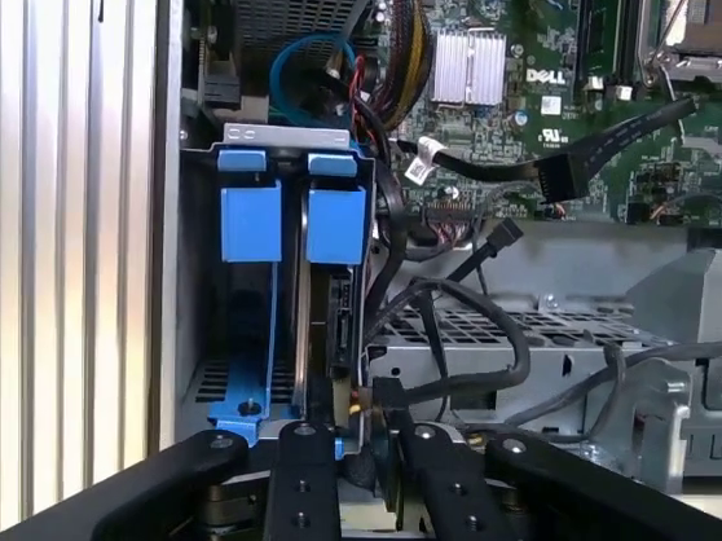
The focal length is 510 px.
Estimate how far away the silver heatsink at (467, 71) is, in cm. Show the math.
True size ≈ 4.5 cm
Opposite edges: (466, 104), (470, 30)
Size in pixels = √((470 - 466)² + (104 - 30)²) = 74 px
Depth = focal length × true size / size in pixels = 510 × 4.5 / 74 = 31.0 cm
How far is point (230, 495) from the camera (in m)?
0.10
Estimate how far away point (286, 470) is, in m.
0.10
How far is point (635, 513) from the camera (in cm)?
8.6
